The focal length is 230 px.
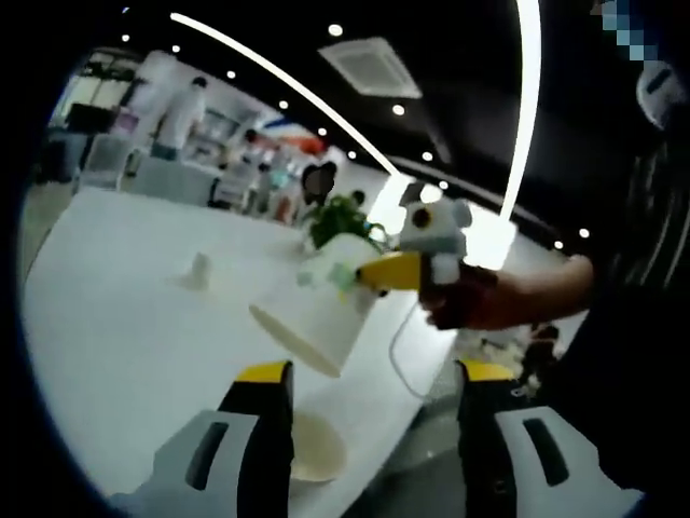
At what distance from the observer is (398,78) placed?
176.5 centimetres

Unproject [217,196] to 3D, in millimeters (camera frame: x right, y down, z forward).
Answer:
(-1867, -851, 2295)

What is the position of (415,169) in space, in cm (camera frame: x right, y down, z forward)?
(115.6, -234.8, 521.3)

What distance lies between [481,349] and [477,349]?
64mm

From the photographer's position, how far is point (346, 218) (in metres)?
0.856

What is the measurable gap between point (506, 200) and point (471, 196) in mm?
1536

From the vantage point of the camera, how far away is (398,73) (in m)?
1.691

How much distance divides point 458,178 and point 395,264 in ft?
16.948

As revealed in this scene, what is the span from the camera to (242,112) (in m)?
3.547

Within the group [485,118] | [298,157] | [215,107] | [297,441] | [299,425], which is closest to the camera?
[297,441]

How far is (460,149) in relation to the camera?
337.9cm

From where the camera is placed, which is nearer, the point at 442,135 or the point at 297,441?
the point at 297,441

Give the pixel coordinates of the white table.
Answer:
(119,324)

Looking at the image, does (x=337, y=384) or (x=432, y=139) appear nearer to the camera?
(x=337, y=384)

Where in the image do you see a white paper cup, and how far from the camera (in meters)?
(313, 315), 0.118 meters

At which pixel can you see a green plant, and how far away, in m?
[340, 219], 0.836 m

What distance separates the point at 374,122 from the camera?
152.75 inches

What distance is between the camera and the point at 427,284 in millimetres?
169

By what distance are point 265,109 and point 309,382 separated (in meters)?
5.626

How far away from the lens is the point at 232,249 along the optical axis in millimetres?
658
